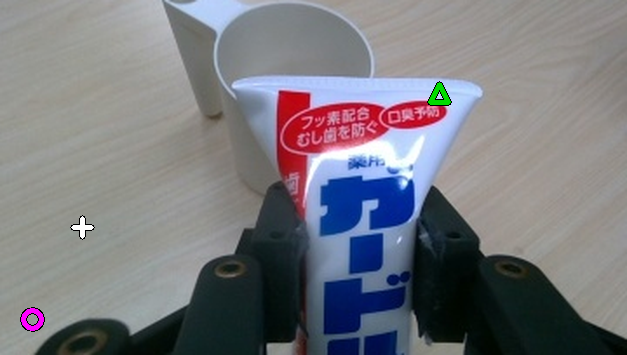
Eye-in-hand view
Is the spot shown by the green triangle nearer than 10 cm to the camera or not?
Yes.
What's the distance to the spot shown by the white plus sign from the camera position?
22.8 cm.
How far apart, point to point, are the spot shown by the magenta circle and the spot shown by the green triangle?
23.8 cm.
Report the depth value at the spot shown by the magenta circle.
20.3 cm.
